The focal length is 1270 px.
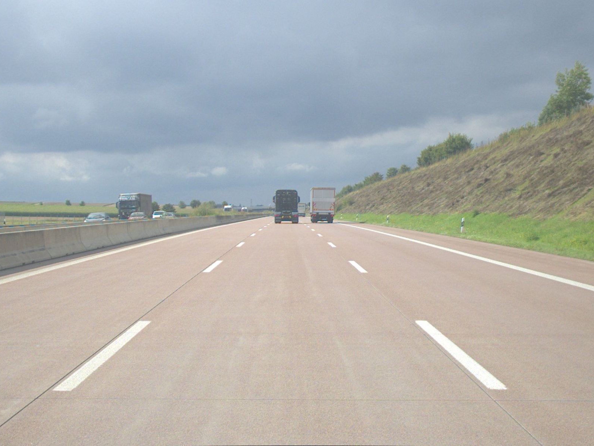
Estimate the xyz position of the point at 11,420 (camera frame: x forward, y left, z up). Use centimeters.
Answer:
(877, 197, -135)

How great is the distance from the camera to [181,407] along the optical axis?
9604mm

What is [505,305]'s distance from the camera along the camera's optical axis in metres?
19.3

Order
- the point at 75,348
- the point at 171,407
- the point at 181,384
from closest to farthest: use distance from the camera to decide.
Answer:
1. the point at 171,407
2. the point at 181,384
3. the point at 75,348

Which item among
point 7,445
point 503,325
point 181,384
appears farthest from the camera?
point 503,325

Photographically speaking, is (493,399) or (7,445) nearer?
(7,445)

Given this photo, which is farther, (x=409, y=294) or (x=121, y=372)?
(x=409, y=294)

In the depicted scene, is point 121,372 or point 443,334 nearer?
point 121,372

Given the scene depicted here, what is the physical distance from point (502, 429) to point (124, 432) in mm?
2572

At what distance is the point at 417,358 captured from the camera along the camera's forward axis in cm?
1269

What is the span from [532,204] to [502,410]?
6976 centimetres

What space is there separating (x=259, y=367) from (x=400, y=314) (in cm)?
607

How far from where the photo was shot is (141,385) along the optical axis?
10729 millimetres

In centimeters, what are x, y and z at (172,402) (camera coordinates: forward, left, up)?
(971, 95, -136)

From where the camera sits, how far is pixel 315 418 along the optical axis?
9.13m

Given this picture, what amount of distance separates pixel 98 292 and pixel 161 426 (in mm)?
13041

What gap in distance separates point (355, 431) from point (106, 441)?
1683 mm

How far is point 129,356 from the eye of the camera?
12530 mm

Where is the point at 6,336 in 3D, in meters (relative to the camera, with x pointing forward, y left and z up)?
(14.48, 3.30, -1.28)

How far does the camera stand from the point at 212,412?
932 centimetres

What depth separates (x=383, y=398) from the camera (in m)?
10.1

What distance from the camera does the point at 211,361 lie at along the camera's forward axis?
40.5 ft

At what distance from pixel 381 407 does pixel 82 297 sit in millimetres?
11226
